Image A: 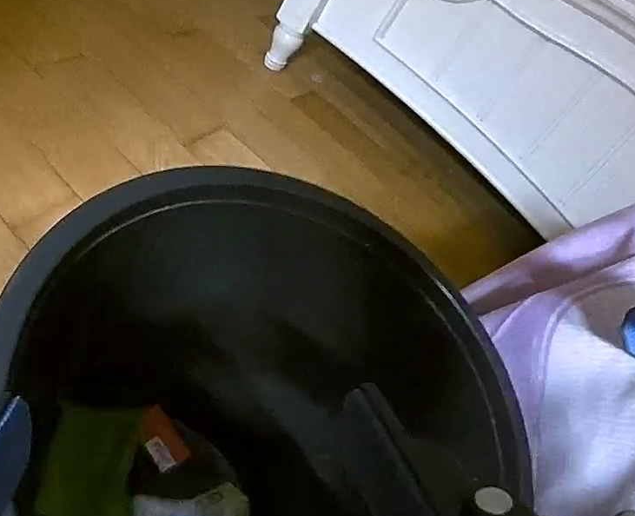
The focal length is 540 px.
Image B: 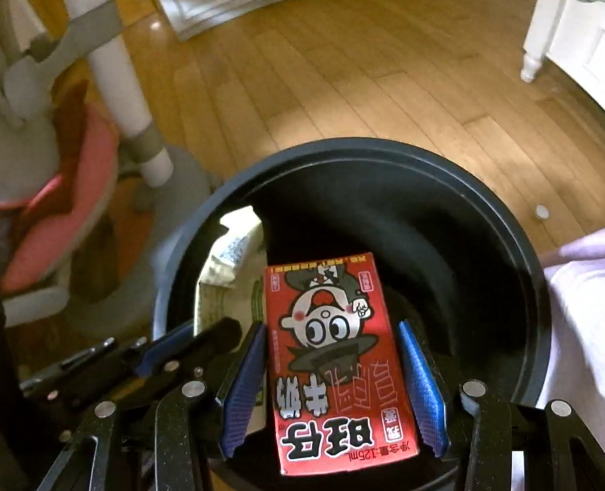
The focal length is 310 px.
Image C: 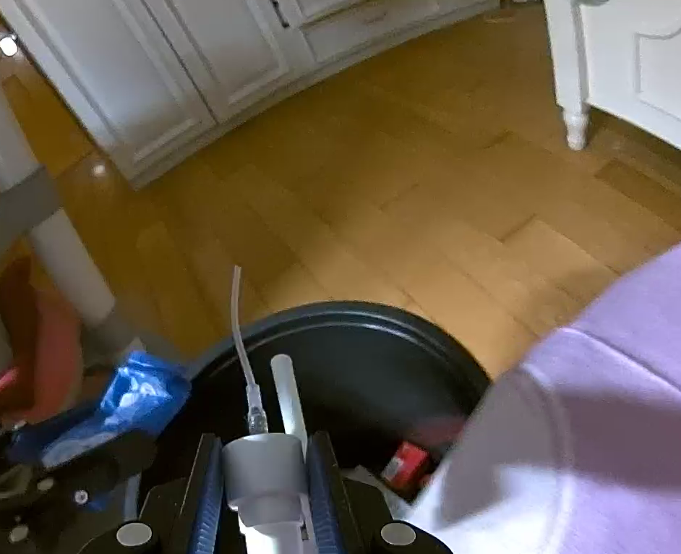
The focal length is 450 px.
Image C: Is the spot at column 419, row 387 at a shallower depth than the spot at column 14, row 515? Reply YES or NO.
NO

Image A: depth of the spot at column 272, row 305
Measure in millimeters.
335

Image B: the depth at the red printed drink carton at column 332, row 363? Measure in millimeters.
102

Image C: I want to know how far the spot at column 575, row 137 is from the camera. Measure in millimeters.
1087

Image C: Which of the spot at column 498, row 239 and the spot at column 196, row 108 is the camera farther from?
spot at column 196, row 108

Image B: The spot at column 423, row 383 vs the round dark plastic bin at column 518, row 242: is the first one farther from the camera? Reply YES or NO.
NO

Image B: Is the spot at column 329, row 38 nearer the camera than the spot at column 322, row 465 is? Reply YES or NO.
NO

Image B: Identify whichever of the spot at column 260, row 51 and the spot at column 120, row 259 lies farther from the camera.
spot at column 260, row 51

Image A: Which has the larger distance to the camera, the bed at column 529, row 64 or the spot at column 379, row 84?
spot at column 379, row 84

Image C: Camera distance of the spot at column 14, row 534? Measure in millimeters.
97

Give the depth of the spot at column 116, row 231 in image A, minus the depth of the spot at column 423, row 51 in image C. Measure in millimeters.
-1608

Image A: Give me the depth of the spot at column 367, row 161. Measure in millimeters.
1231

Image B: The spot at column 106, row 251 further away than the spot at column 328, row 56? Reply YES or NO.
NO

